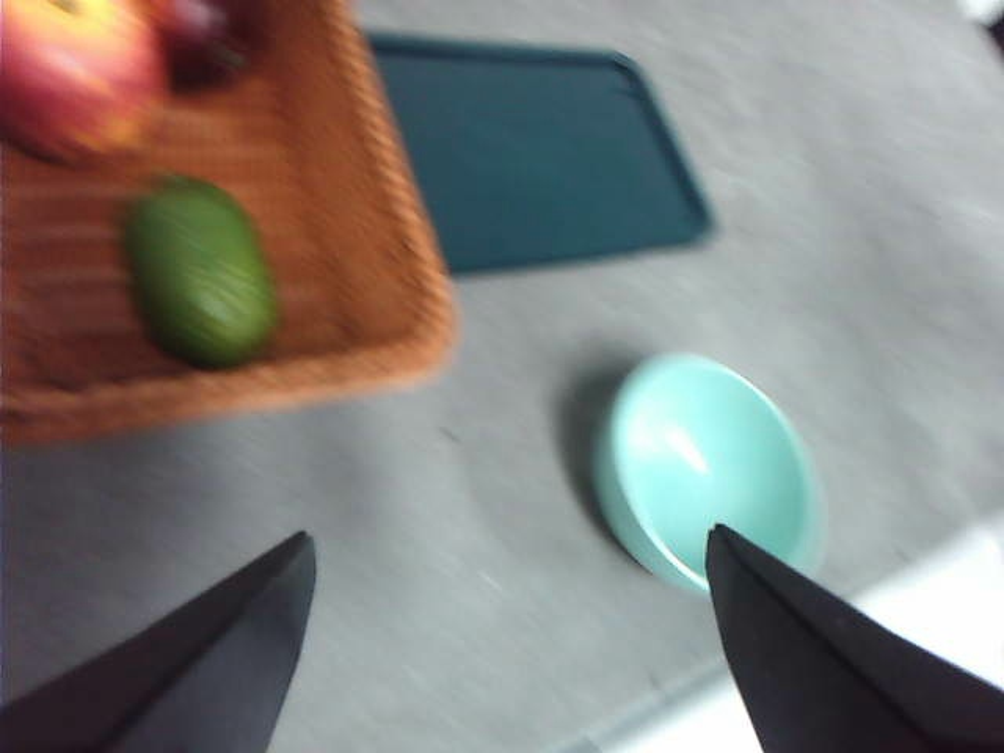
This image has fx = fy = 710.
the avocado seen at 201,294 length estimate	0.081 m.
